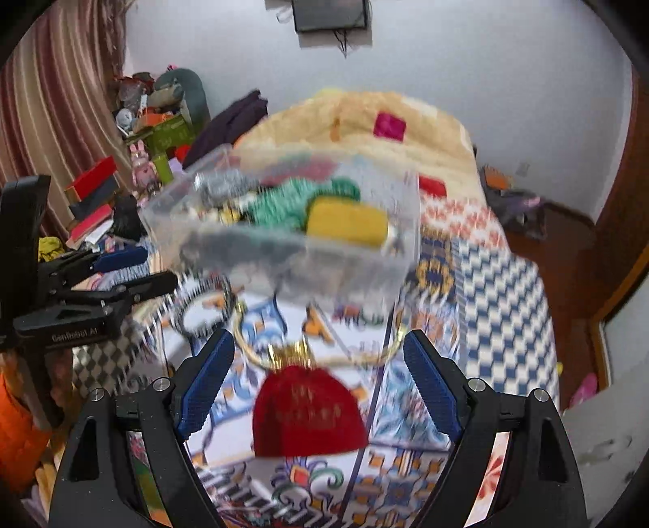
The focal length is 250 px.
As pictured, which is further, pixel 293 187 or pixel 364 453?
pixel 293 187

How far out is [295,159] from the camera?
28.8 centimetres

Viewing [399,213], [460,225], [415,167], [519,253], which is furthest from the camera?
[519,253]

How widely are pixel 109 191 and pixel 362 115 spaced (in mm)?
1159

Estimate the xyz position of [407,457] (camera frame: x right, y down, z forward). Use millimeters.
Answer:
(61, 127, 126)

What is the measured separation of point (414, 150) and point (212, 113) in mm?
1595

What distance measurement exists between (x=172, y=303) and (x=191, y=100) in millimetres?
1714

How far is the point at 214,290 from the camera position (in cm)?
23.1

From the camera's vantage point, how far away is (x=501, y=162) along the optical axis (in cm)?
115.9

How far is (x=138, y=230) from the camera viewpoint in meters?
0.654

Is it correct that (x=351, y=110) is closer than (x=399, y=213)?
No

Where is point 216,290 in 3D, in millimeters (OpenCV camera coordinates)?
(-98, 20, 231)

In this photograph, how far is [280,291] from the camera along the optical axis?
0.743ft

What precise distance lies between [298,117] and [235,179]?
52.8 cm

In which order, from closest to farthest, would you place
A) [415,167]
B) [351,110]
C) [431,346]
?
[431,346], [415,167], [351,110]

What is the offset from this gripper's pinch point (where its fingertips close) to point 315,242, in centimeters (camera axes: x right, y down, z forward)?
(-0.2, -5.4, 3.5)

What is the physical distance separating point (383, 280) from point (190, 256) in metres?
0.185

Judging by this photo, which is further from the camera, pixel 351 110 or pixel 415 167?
pixel 351 110

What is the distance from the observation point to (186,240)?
0.210 meters

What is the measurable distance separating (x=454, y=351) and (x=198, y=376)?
192 millimetres

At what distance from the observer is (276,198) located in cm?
22.2

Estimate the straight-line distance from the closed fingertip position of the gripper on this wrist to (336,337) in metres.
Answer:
0.069

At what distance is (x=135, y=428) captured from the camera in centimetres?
5.2

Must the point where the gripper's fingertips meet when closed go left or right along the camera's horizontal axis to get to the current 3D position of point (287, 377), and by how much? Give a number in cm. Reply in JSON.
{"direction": "left", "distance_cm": 2.0}

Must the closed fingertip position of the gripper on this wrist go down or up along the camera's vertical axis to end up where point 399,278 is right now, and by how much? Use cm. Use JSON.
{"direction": "up", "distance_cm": 3.1}

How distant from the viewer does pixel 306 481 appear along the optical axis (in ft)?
0.392

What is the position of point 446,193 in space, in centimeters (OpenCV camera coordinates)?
(26.2, -15.3, 44.4)
